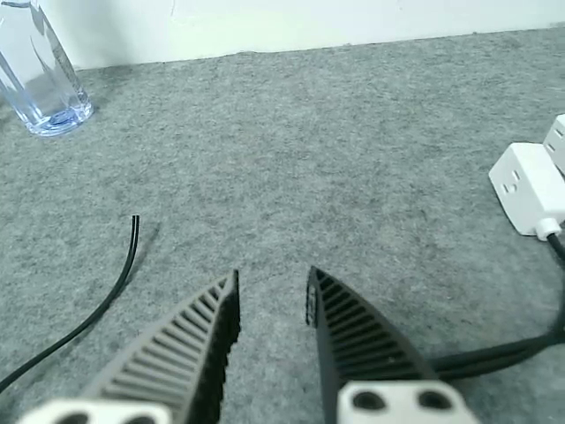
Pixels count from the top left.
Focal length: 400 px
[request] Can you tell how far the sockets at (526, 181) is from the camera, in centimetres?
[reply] ~22.1 cm
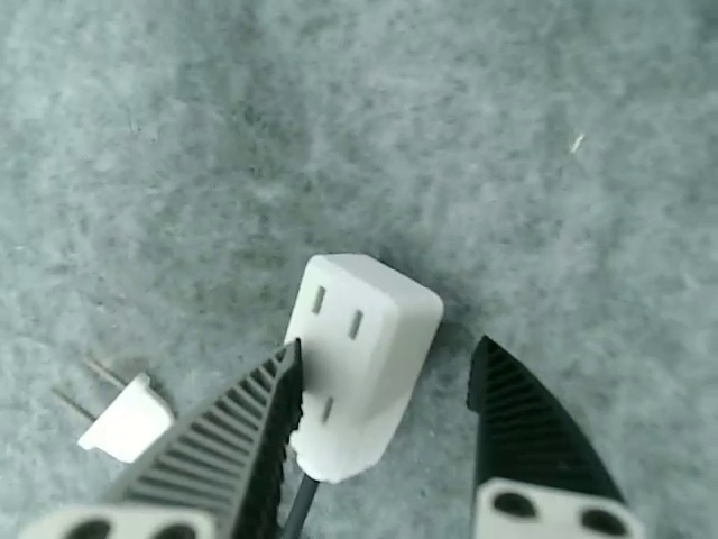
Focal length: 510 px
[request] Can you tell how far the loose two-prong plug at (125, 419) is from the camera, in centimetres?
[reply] ~14.4 cm
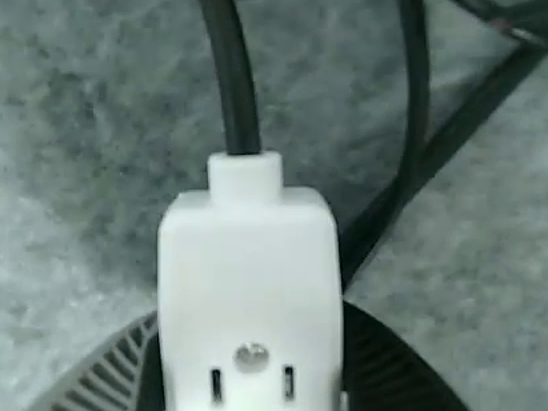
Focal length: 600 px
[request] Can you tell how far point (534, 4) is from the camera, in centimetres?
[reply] ~11.2 cm
